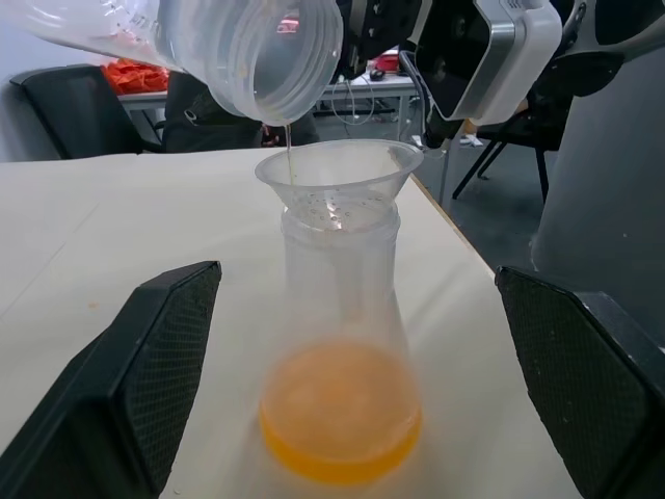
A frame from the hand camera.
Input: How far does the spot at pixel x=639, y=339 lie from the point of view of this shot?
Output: 6.2 cm.
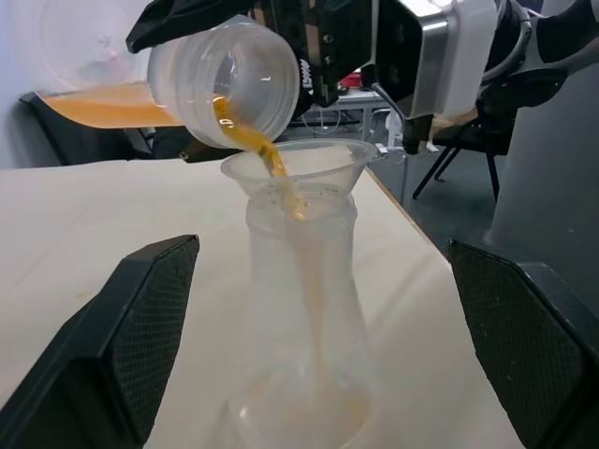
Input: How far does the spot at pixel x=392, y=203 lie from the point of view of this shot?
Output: 51.0 cm.
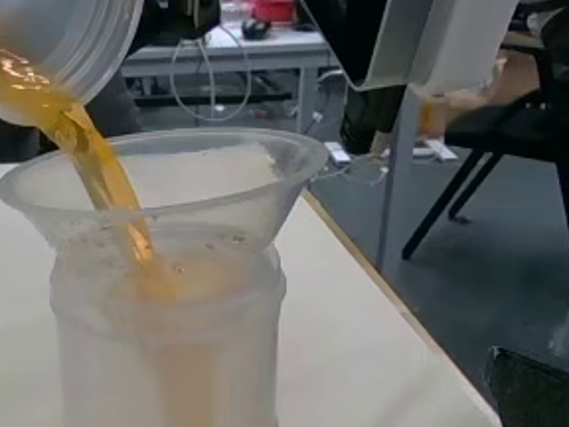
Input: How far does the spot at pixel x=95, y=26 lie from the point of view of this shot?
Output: 16.7 cm.
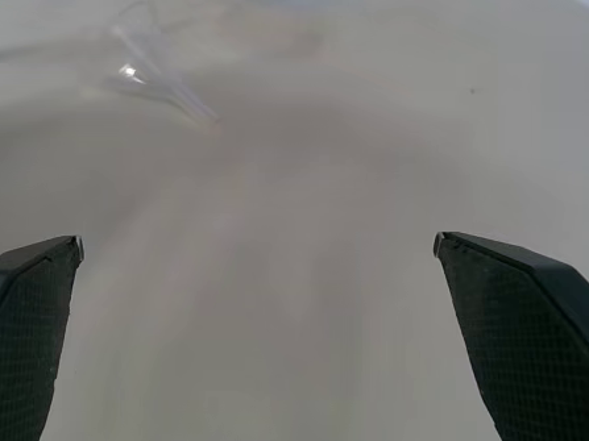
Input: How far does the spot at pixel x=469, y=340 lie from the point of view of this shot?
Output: 9.5 cm.
